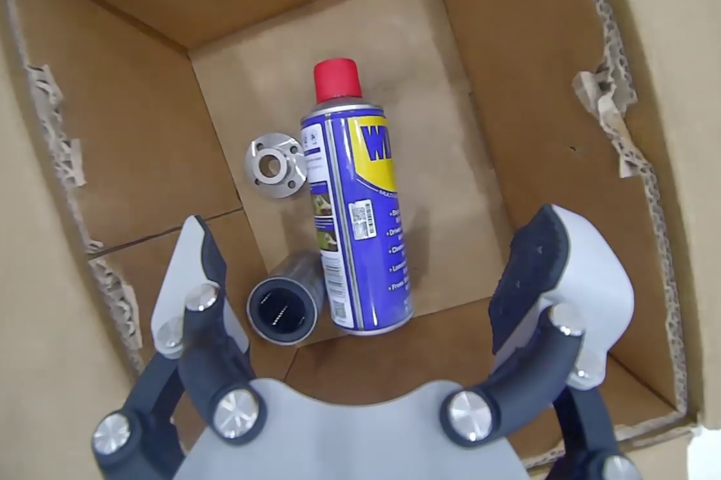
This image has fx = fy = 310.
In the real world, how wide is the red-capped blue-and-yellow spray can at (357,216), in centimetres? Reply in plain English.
The real-world width of the red-capped blue-and-yellow spray can at (357,216) is close to 5.9 centimeters.
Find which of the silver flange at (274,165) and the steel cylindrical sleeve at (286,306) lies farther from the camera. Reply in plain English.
Depth comparison of the silver flange at (274,165) and the steel cylindrical sleeve at (286,306): the farther is the silver flange.
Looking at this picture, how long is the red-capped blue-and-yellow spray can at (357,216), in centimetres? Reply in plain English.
At its longest, the red-capped blue-and-yellow spray can at (357,216) measures roughly 19.1 centimeters.
